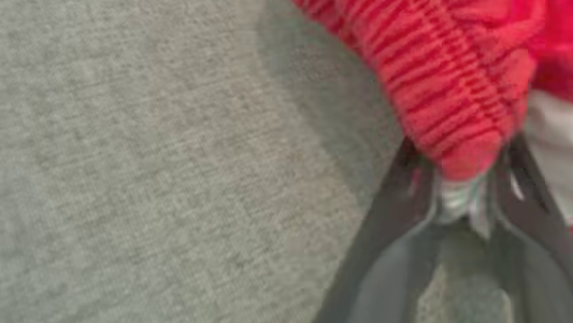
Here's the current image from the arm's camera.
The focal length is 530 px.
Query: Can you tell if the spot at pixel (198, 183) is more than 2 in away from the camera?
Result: yep
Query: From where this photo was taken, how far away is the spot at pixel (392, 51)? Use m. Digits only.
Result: 0.09
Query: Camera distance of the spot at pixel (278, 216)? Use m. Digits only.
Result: 0.11
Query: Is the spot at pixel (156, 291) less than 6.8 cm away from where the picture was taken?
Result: nope
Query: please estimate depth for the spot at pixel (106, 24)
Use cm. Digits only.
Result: 14
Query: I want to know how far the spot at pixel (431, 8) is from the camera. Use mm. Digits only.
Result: 83
